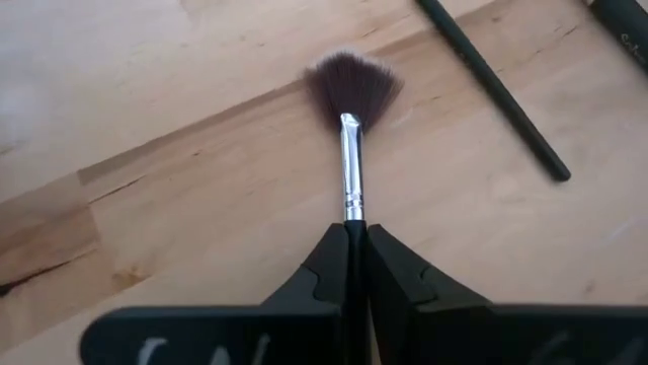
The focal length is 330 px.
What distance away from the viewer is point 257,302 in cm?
9.4

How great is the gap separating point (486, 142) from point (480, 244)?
0.04 m

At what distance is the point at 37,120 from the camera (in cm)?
10.8

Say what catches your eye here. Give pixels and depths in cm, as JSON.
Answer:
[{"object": "fan brush", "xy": [352, 112], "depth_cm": 11.0}]

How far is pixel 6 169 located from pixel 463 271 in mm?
147

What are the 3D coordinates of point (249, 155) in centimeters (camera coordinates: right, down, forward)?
(-2.6, -1.0, 10.9)

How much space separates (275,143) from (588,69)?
0.444 ft

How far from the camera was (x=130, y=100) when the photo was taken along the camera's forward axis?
0.11m

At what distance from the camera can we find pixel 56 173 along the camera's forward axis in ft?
0.34

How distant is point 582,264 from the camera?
0.11 meters

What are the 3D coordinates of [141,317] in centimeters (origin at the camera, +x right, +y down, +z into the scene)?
(-1.9, 1.4, 3.4)

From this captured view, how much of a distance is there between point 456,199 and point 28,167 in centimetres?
13.8

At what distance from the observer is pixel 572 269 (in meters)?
0.11

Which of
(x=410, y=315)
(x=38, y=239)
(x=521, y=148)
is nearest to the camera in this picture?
(x=410, y=315)

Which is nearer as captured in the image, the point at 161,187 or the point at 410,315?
the point at 410,315

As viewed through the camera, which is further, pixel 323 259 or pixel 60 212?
pixel 60 212

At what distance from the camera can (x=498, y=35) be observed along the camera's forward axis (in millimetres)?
139

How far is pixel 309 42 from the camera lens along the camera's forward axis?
0.13 metres
